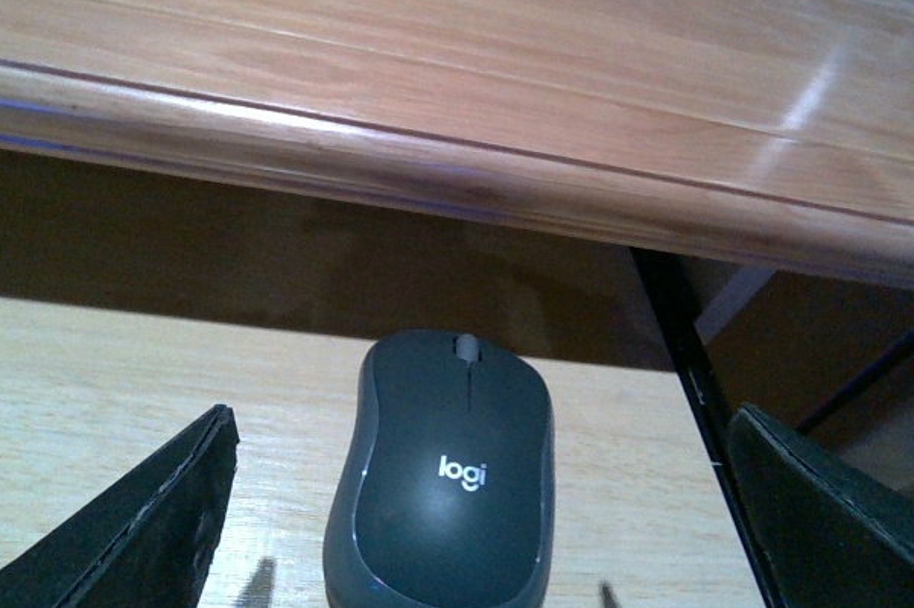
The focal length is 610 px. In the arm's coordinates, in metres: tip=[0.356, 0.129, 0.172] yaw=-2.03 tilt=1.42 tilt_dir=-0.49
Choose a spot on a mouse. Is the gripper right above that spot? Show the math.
Mouse: at (438, 528)
Where the gripper would land: (424, 566)
Offset right in the image ≈ 0.003 m
Offset up in the image ≈ 0.008 m
Image right, in the arm's axes = (cos(yaw), sin(yaw)) = (cos(-2.03), sin(-2.03)) = (-0.443, -0.896)
Image up, in the arm's axes = (-sin(yaw), cos(yaw)) = (0.896, -0.443)
Move = offset right · image right + offset up · image up = 0.003 · (-0.443, -0.896) + 0.008 · (0.896, -0.443) = (0.006, -0.006) m
Goal = tip + move = (0.356, 0.129) + (0.006, -0.006) = (0.362, 0.123) m
Length of the move = √(0.006² + (-0.006)²) = 0.008 m
Lined up (within 0.02 m)? 0.008 < 0.02, so yes
